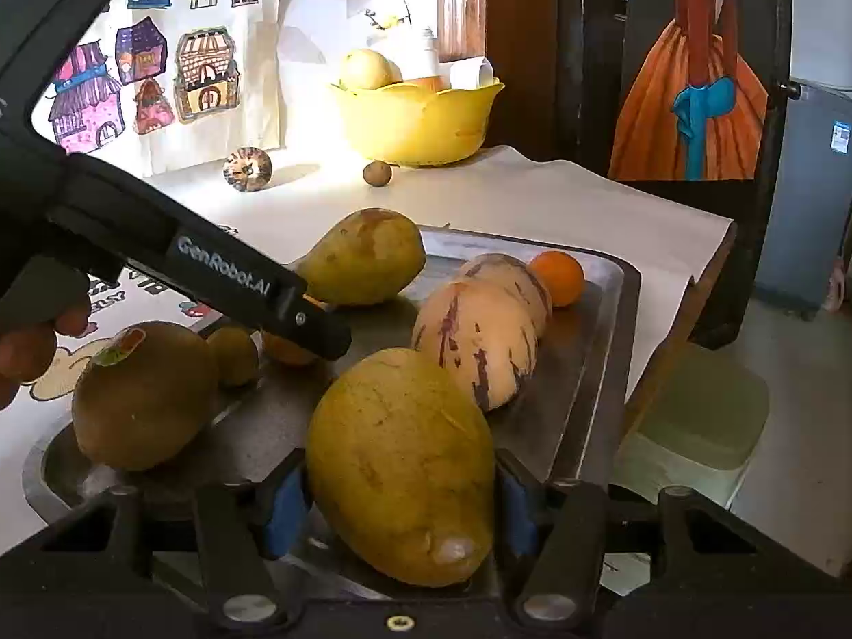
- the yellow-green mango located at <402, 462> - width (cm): 4.4
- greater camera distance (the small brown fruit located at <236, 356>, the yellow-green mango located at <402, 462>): small brown fruit
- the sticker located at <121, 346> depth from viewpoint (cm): 16.4
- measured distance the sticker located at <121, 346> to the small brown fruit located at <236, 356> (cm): 6.1
